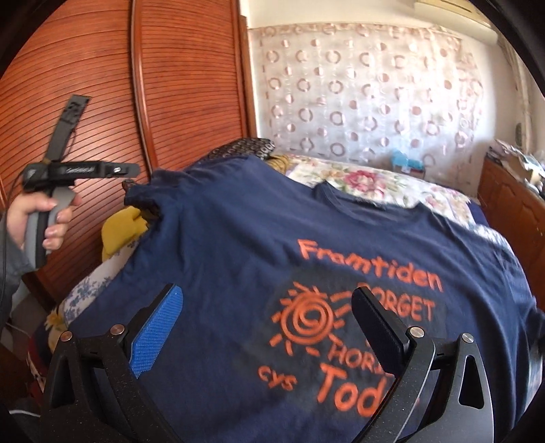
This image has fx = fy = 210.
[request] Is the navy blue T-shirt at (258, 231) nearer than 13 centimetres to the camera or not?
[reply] No
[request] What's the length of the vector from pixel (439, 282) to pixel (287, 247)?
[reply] roughly 19.7 centimetres
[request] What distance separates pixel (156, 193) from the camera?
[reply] That's 26.2 centimetres.
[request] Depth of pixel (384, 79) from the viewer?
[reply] 127.0 centimetres from the camera.
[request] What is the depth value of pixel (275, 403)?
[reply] 11.3 centimetres.
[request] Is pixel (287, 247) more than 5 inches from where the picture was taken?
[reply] Yes
